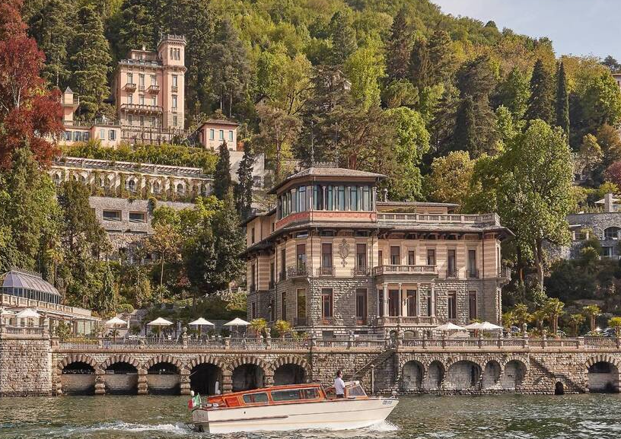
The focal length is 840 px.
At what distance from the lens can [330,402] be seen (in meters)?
37.0

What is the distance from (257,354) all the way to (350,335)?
704 centimetres

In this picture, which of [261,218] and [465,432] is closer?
[465,432]

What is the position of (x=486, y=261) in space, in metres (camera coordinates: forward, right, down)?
(68.30, 14.19, 3.39)

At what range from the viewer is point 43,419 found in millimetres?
38294

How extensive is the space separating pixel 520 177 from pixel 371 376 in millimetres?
30869

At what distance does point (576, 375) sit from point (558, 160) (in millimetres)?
27369

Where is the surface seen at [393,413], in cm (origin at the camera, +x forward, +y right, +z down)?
(4344, 432, 1005)

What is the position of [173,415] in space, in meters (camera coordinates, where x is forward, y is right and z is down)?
(41.35, -6.81, 9.74)

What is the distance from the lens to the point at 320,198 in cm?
6591

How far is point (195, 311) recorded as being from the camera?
249 ft

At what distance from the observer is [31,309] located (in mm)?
58534

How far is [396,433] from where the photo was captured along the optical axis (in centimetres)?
3589

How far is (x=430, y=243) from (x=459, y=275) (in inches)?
134

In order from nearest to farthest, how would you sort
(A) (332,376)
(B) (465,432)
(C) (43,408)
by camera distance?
(B) (465,432), (C) (43,408), (A) (332,376)

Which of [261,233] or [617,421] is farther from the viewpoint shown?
[261,233]

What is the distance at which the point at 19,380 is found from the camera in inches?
2051

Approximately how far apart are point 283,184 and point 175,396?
69.7 ft

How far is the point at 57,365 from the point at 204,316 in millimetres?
22933

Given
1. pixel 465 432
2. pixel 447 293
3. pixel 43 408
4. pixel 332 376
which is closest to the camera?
pixel 465 432

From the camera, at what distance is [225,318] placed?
75.8m

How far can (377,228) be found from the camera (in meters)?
65.9
